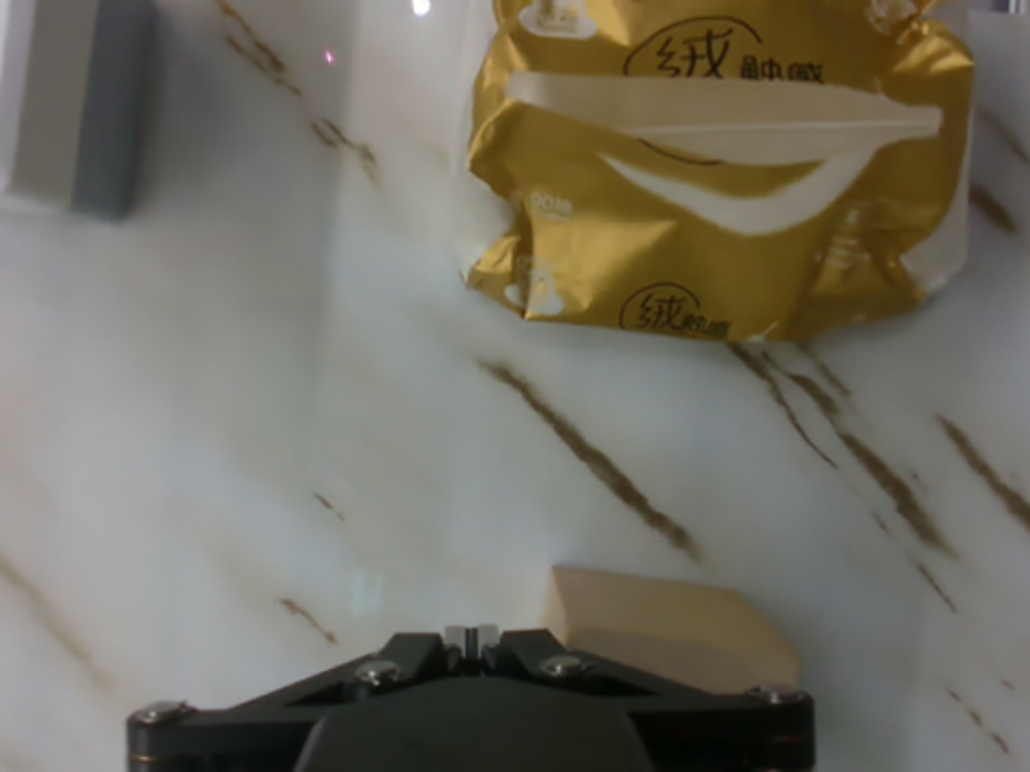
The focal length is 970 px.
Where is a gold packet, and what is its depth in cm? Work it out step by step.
Location: (719, 140)
Edges: (468, 170), (966, 170)
Apparent span = 966 − 468 = 498 px
Actual span ≈ 12.7 cm
Distance from the camera = focal length × actual span / apparent span = 970 × 12.7 / 498 = 24.7 cm
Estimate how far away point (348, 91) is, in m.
0.29
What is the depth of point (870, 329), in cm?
29.6
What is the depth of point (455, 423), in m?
0.30
